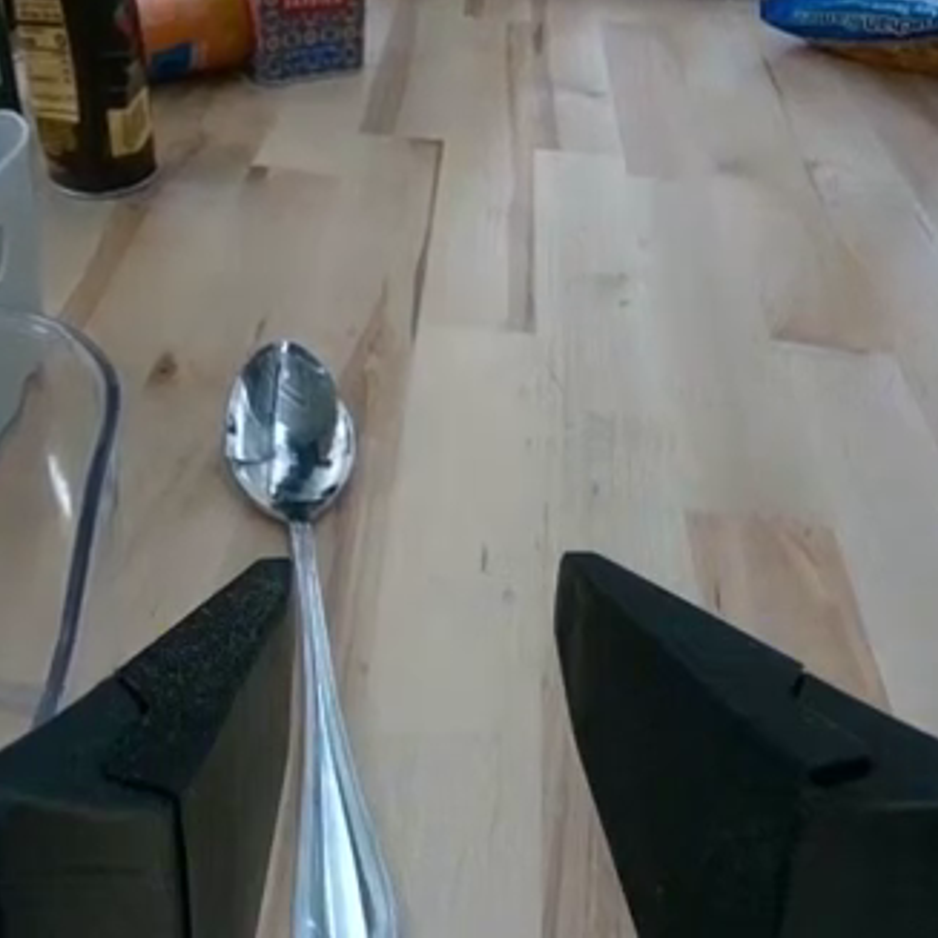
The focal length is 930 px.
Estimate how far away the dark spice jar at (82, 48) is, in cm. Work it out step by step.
Actual span ≈ 4.8 cm
Edges: (21, 55), (141, 42)
Span in pixels = √((141 - 21)² + (55 - 42)²) = 121 px
Depth = focal length · actual span / span in pixels = 930 · 4.8 / 121 = 36.9 cm
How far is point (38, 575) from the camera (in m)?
0.253
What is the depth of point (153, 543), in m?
0.262
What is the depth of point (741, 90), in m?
0.509
